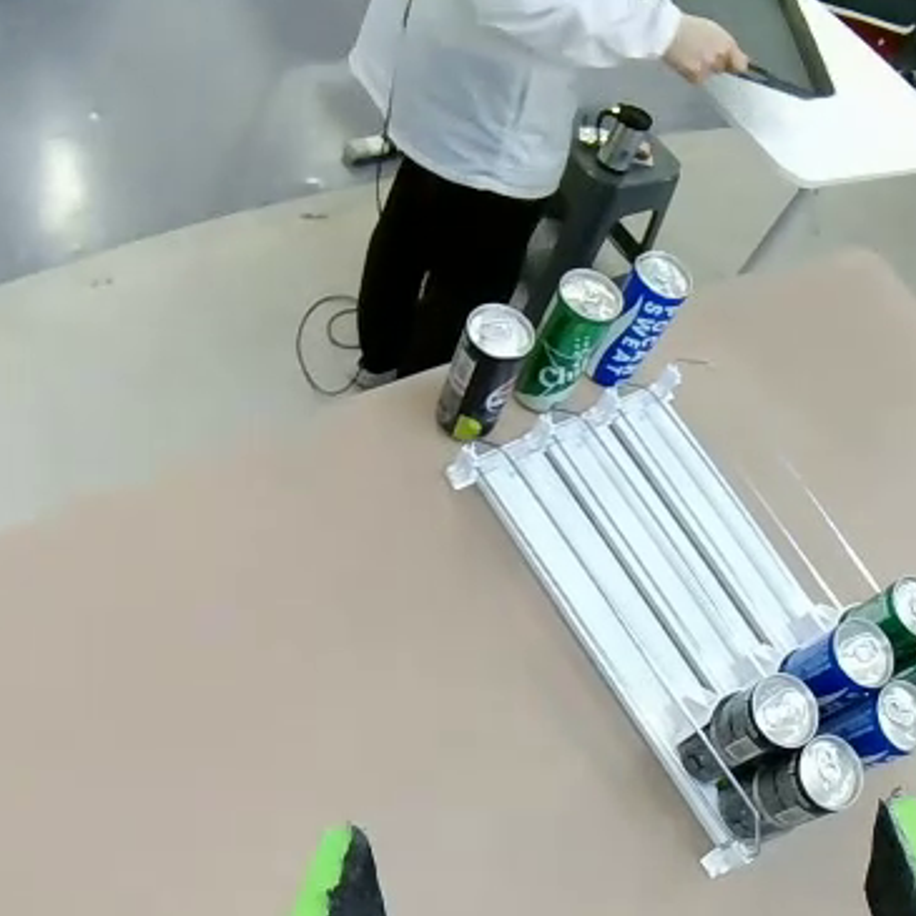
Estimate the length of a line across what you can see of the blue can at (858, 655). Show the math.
Physical size ≈ 6.8 cm
Edges: (809, 687), (888, 637)
Size in pixels = √((888 - 809)² + (687 - 637)²) = 93 px
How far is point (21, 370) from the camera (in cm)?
153.6
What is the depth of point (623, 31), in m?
0.890
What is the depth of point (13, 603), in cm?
56.0
